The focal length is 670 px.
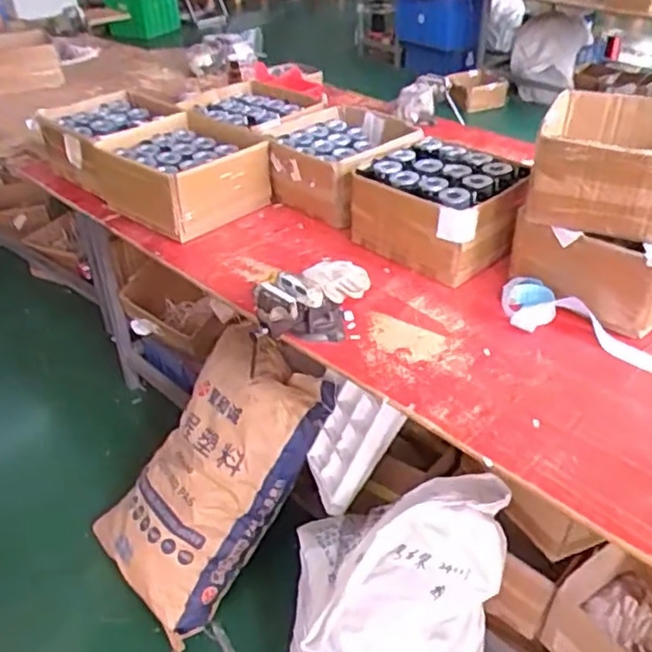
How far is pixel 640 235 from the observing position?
1.22 m

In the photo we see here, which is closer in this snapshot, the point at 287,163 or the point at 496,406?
the point at 496,406

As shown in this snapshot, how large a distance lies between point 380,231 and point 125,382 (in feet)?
3.74

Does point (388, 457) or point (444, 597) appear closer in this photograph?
point (444, 597)

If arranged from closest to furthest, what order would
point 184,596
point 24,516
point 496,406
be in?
point 496,406 < point 184,596 < point 24,516

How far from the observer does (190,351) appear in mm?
1993

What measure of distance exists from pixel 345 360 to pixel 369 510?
0.51 meters

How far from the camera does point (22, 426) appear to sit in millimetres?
2080

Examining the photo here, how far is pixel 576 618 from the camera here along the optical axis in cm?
130.5

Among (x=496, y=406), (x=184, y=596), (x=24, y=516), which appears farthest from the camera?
(x=24, y=516)

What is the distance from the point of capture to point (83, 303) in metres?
2.48

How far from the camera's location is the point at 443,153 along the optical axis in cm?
155.0

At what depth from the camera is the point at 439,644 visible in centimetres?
126.2

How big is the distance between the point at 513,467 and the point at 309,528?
61.2 centimetres

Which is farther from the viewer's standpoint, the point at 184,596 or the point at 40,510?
the point at 40,510

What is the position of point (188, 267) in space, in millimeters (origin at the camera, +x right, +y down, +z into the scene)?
(-313, -133, 1522)

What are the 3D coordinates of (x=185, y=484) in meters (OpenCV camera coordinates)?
(-0.327, 0.369, 1.552)

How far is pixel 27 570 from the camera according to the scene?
1716mm

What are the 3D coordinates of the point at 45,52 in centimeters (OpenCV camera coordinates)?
(-105.2, -102.5, 250.6)

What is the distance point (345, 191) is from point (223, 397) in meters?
0.57

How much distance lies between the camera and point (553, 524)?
1301 mm

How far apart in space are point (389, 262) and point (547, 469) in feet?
2.12

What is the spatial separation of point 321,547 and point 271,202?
34.99 inches
